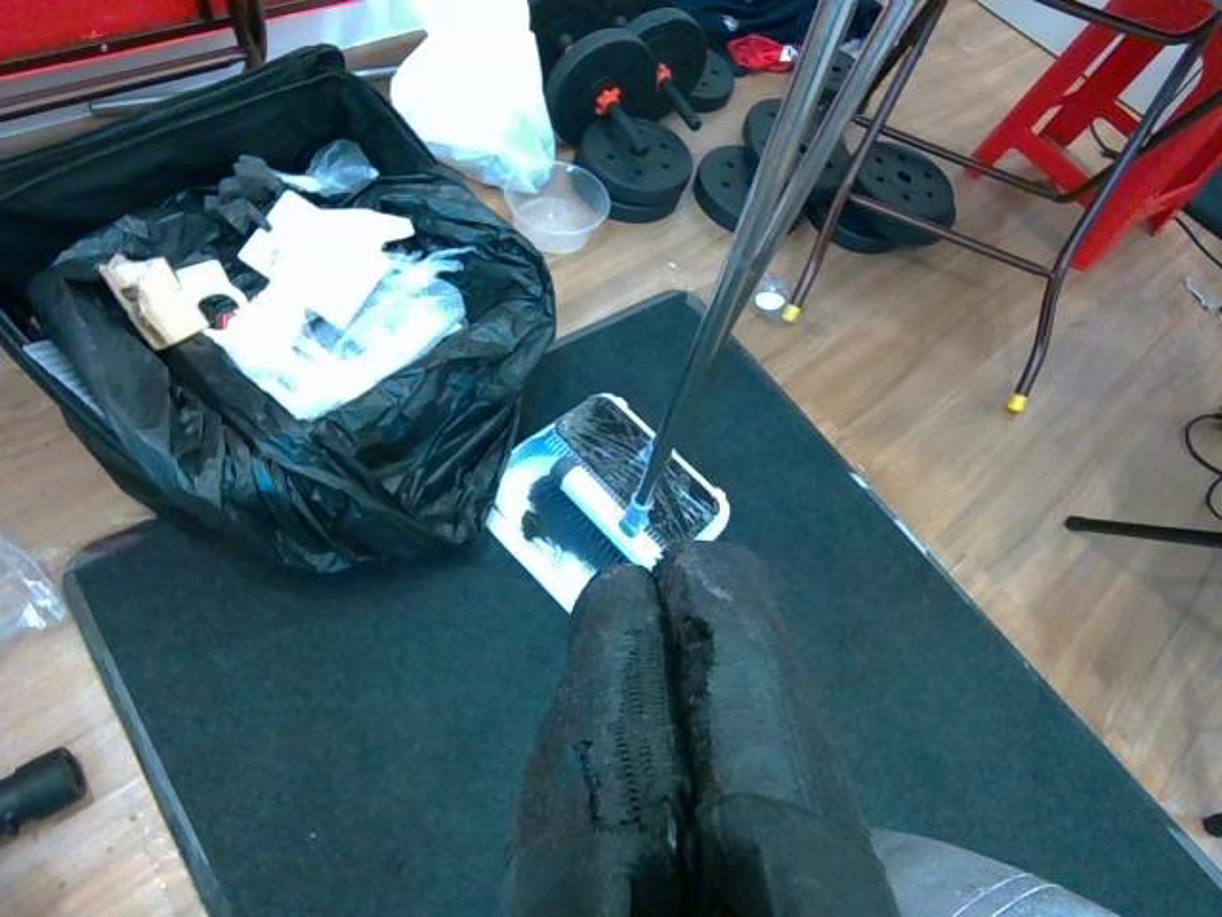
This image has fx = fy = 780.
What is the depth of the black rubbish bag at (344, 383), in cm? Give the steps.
Real span ≈ 55.1 cm
Endpoints: (94, 133), (482, 521)
Apparent span = √((482 - 94)² + (521 - 133)²) = 549 px
Depth = focal length · real span / apparent span = 780 · 55.1 / 549 = 78.3 cm
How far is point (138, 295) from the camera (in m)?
0.790
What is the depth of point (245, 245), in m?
0.862
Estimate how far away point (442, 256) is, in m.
0.923
